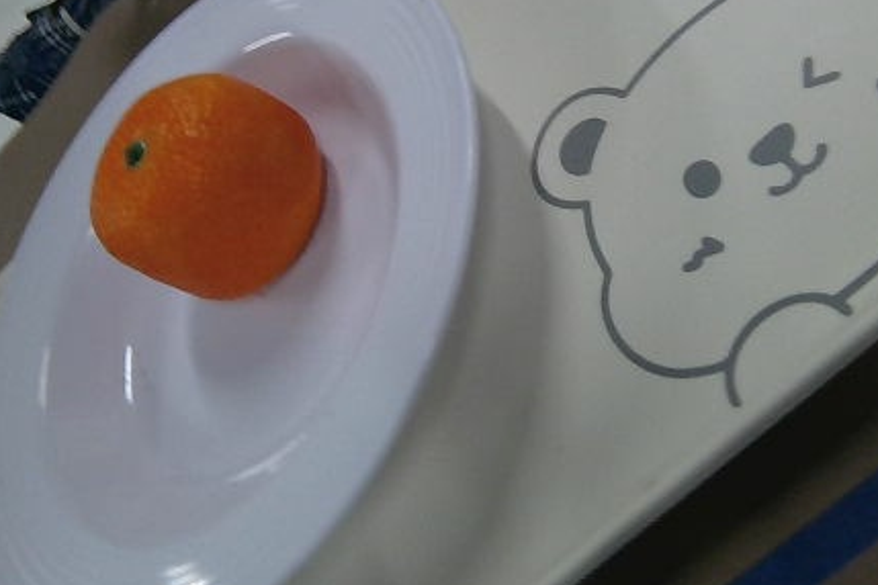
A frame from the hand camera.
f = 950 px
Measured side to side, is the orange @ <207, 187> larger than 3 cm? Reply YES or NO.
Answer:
YES
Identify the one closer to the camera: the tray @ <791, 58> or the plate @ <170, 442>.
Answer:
The tray is closer.
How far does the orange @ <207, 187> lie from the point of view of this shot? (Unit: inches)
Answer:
About 10.6 in.
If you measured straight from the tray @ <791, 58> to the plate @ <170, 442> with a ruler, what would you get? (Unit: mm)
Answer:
223 mm or so.
